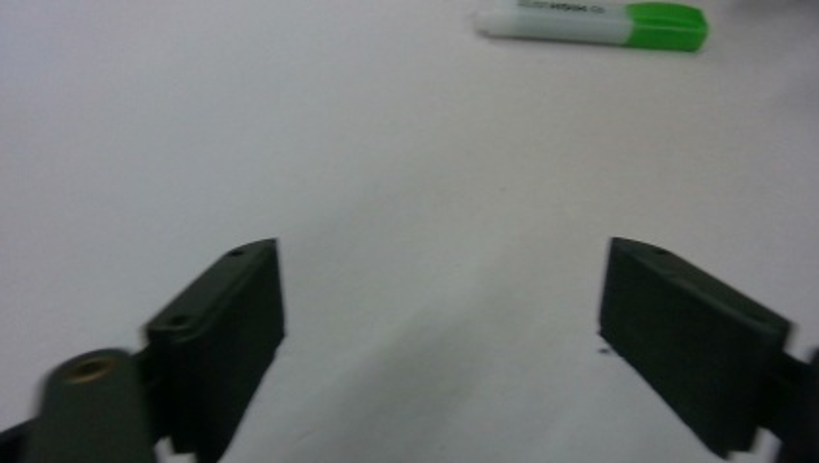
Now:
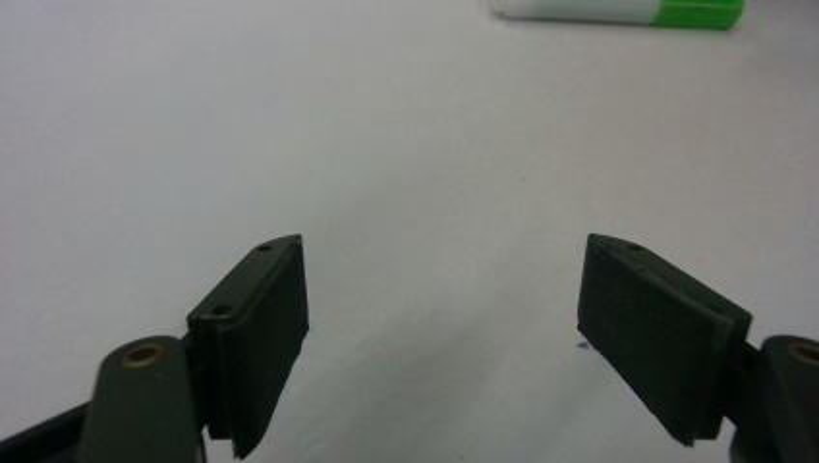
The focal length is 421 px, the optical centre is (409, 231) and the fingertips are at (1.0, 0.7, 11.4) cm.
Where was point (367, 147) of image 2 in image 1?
[356, 156]
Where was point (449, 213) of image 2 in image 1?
[433, 220]
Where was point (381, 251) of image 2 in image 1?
[367, 257]
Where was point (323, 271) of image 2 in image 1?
[310, 275]
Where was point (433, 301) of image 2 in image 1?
[420, 305]
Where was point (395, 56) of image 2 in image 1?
[383, 71]
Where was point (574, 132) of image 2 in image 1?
[553, 144]
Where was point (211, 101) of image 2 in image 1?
[206, 108]
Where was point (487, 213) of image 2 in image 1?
[470, 220]
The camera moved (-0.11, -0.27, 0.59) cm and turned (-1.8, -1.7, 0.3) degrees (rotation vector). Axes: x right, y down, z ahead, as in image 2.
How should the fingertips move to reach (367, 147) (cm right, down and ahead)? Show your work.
In image 1: (356, 156)
Lens distortion: small
Without the rotation = (356, 156) rotated by (1.8, 1.7, -0.3) degrees = (368, 143)
Disparity in y = 143 - 147 = -4 px, too small to triangulate
Depth by eye ≈ 18.0 cm
Right of the camera = (x - centre x) × depth / focal length = (367 - 409) × 18.0 / 421 = -1.8 cm
Down from the camera = (y - centre y) × depth / focal length = (147 - 231) × 18.0 / 421 = -3.6 cm
Offset = (right, down, depth) - fingertips = (-1.8, -3.6, 18.0) - (1.0, 0.7, 11.4) = (-2.8, -4.3, 6.6) cm
Between the fingers? no
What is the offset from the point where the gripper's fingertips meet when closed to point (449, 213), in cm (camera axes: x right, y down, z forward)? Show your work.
In image 1: (433, 220)
Lens distortion: small
Without the rotation = (433, 220) rotated by (1.8, 1.7, -0.3) degrees = (446, 207)
Disparity in y = 207 - 213 = -6 px, too small to triangulate
Depth by eye ≈ 16.1 cm
Right of the camera = (x - centre x) × depth / focal length = (449 - 409) × 16.1 / 421 = 1.5 cm
Down from the camera = (y - centre y) × depth / focal length = (213 - 231) × 16.1 / 421 = -0.7 cm
Offset = (right, down, depth) - fingertips = (1.5, -0.7, 16.1) - (1.0, 0.7, 11.4) = (0.5, -1.4, 4.7) cm
Between the fingers? no
